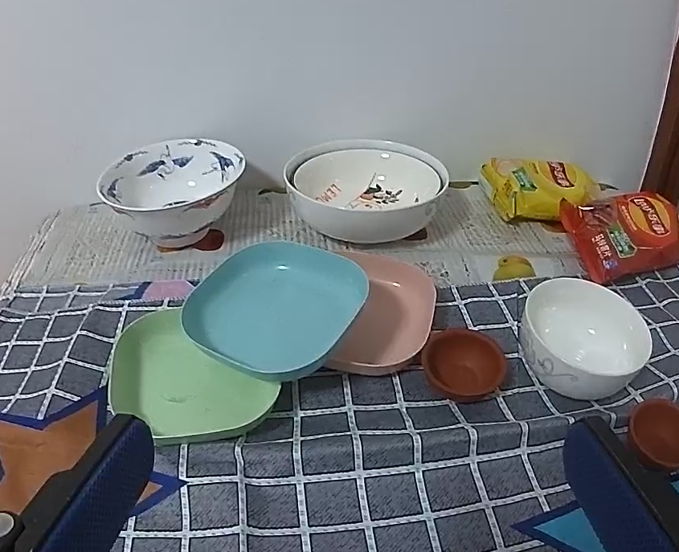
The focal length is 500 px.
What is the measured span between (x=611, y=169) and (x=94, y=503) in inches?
34.06

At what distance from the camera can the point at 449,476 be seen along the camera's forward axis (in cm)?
33.5

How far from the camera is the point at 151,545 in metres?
0.28

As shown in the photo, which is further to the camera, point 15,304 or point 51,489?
point 15,304

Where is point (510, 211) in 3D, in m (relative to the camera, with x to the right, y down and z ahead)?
(0.216, -0.082, 0.596)

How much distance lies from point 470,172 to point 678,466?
0.52m

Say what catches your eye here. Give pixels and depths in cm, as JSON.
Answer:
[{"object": "pink plate", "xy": [396, 316], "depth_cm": 46.6}, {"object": "green plate", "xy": [182, 383], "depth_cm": 40.2}, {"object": "plain white bowl", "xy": [584, 335], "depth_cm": 42.3}, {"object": "checked tablecloth", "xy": [368, 524], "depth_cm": 30.7}, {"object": "blue-patterned bowl", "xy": [169, 185], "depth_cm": 62.2}, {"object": "blue square plate", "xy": [275, 306], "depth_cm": 43.3}]

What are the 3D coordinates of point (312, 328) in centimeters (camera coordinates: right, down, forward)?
(-2.2, 4.3, 40.3)

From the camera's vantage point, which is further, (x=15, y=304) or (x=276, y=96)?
(x=276, y=96)

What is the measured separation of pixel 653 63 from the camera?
2.067ft

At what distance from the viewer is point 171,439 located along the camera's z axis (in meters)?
0.33

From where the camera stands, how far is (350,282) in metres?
0.42

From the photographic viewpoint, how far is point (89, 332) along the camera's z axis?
1.406ft

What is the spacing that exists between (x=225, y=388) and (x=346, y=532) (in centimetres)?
15.8

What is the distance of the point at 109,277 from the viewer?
1.703 feet

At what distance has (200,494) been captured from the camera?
1.024ft

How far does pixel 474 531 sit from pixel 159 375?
11.28 inches

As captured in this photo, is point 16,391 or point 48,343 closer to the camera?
point 16,391
